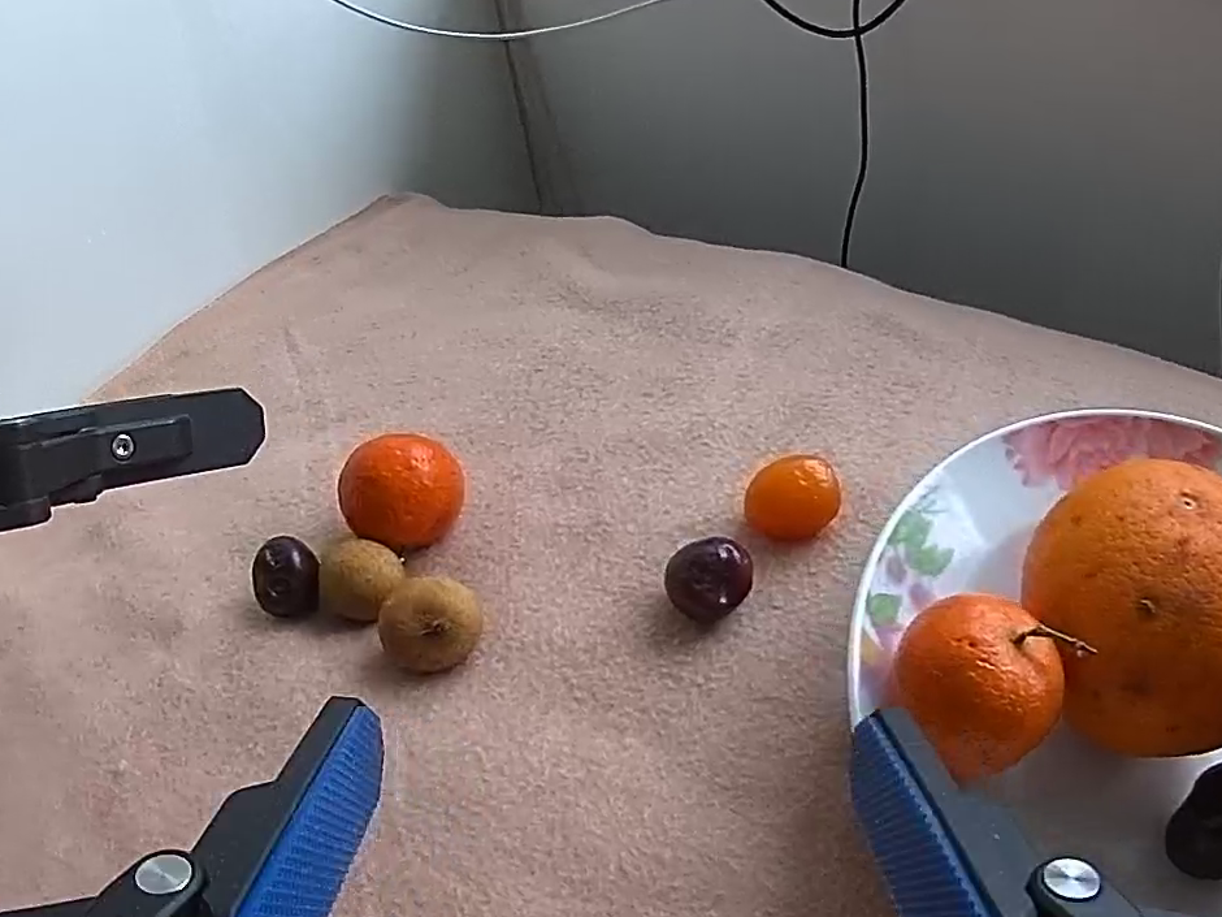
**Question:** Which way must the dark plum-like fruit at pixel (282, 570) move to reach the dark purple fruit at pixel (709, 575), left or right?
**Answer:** right

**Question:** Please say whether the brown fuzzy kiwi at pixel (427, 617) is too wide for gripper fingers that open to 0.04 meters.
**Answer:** no

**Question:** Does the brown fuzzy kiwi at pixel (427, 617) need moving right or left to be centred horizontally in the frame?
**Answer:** right

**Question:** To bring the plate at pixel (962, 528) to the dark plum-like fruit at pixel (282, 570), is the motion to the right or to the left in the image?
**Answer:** left

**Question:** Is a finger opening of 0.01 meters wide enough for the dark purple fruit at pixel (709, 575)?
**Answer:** no

